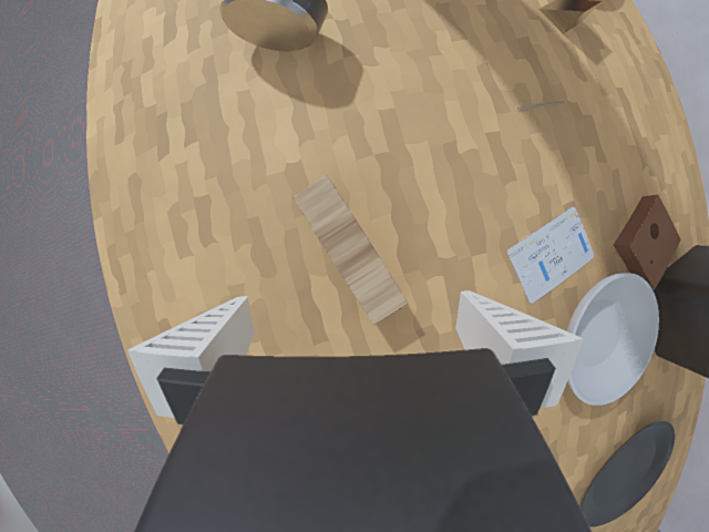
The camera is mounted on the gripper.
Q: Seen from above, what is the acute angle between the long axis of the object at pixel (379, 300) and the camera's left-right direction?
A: About 58 deg.
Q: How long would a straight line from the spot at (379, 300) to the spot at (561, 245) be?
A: About 6.9 inches.
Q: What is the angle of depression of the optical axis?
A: About 85 deg.
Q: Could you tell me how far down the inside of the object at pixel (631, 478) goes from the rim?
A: About 0.5 inches.
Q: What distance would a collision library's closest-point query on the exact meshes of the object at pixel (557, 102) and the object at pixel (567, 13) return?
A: About 3.6 inches.
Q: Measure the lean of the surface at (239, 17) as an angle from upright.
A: About 0 deg.
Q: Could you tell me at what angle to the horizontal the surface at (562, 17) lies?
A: About 90 deg.
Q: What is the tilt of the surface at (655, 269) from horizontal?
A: About 0 deg.
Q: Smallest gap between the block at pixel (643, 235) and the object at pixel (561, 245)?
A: About 1.2 inches.
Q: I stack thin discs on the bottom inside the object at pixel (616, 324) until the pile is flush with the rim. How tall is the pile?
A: About 1.3 inches.
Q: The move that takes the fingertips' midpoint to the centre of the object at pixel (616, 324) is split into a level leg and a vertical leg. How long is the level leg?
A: About 9.6 inches.
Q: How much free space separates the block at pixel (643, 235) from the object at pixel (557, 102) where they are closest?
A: About 5.3 inches.
